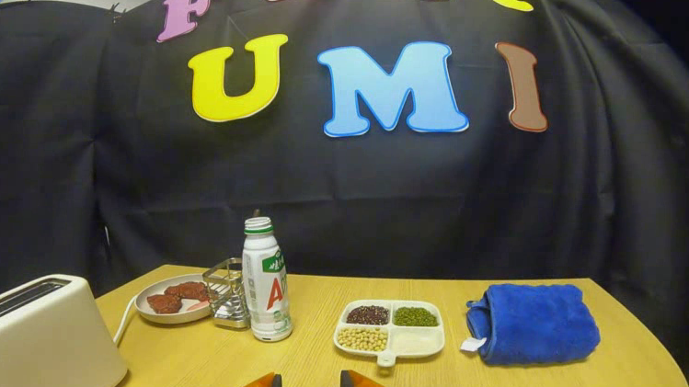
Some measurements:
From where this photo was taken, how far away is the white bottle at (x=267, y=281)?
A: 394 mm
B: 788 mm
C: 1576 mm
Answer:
A
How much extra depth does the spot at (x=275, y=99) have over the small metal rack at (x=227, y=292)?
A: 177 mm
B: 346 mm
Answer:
B
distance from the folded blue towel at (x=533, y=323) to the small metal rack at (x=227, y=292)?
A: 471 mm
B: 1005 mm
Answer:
A
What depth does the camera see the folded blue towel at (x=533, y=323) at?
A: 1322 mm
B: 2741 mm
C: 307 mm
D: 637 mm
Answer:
C
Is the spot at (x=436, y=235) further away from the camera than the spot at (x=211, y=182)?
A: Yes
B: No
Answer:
B
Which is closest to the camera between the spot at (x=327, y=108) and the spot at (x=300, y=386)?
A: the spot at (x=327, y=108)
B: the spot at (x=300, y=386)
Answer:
B
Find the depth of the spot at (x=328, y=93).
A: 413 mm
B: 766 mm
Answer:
B
